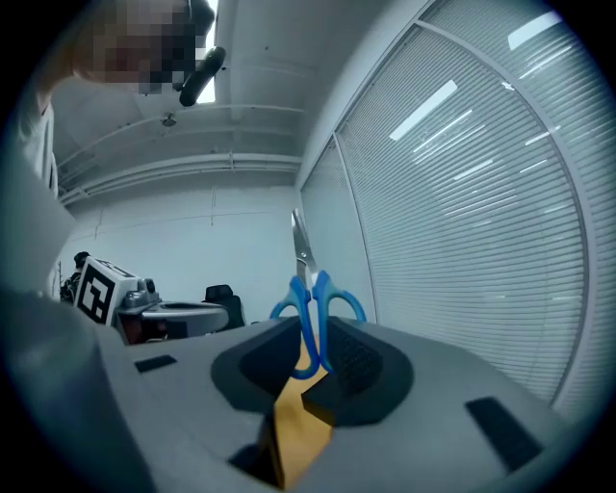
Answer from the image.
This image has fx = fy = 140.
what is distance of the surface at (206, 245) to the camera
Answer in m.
Roughly 1.79 metres from the viewpoint.
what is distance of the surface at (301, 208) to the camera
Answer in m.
Roughly 2.15 metres from the viewpoint.
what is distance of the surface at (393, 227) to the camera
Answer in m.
Roughly 0.76 metres from the viewpoint.
